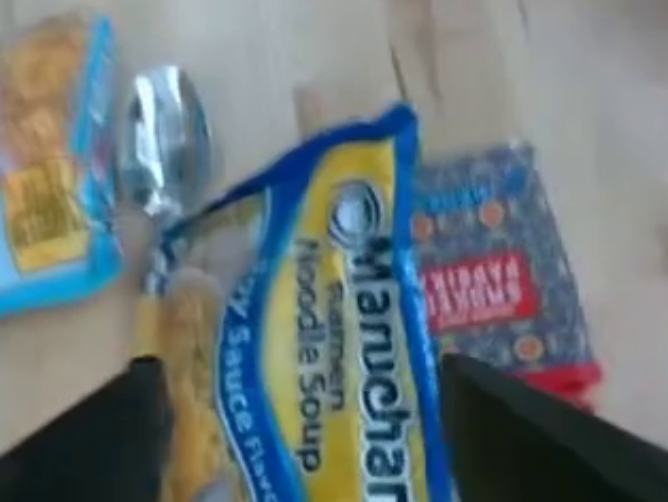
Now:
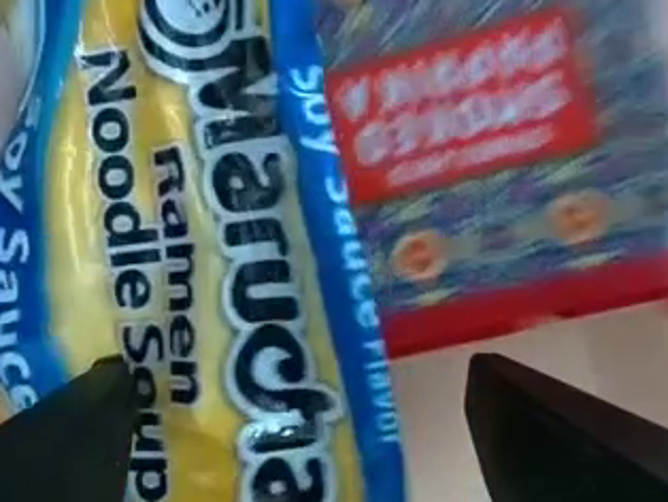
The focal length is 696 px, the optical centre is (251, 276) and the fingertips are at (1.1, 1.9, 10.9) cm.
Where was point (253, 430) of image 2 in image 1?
[367, 429]
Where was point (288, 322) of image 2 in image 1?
[389, 371]
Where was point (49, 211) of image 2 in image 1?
[268, 314]
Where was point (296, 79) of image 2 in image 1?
[402, 254]
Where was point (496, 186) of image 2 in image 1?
[491, 330]
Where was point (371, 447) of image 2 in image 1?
[429, 442]
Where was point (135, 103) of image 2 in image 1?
[320, 262]
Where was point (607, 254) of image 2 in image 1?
[545, 365]
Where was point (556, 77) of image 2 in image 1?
[518, 282]
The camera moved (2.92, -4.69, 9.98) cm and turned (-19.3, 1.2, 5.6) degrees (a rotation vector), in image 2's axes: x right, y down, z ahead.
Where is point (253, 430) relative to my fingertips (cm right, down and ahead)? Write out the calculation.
Match in image 1: (367, 429)
Lens distortion: small
Corrected for the turn = (367, 429) rotated by (19.3, -1.2, -5.6) degrees = (353, 181)
Shift in y = 181 - 430 = -249 px
Pixels from centre = 181 - 276 = -95 px
Depth = (focal length · move down - pixels from centre · move ahead) / shift = (696 · (-4.69) - (-95) · 9.98) / (-249) = (-3264.24 - (-948.1)) / (-249) = -2316.14 / (-249) = 9.3 cm
Right of the camera = (x - centre x) · depth / focal length = (253 - 251) · 9.3 / 696 = 0.0 cm
Down from the camera = (y - centre y) · depth / focal length = (430 - 276) · 9.3 / 696 = 2.1 cm
Offset = (right, down, depth) - fingertips = (0.0, 2.1, 9.3) - (1.1, 1.9, 10.9) = (-1.1, 0.2, -1.6) cm
Would closing now pinch that exact spot? yes
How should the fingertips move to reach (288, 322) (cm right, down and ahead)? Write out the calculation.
Match in image 1: (389, 371)
Lens distortion: small
Corrected for the turn = (389, 371) rotated by (19.3, -1.2, -5.6) degrees = (373, 121)
Shift in y = 121 - 322 = -201 px
Pixels from centre = 121 - 276 = -155 px
Depth = (focal length · move down - pixels from centre · move ahead) / shift = (696 · (-4.69) - (-155) · 9.98) / (-201) = (-3264.24 - (-1546.9)) / (-201) = -1717.34 / (-201) = 8.5 cm
Right of the camera = (x - centre x) · depth / focal length = (288 - 251) · 8.5 / 696 = 0.5 cm
Down from the camera = (y - centre y) · depth / focal length = (322 - 276) · 8.5 / 696 = 0.6 cm
Offset = (right, down, depth) - fingertips = (0.5, 0.6, 8.5) - (1.1, 1.9, 10.9) = (-0.6, -1.3, -2.4) cm
Would closing now pinch that exact spot? no
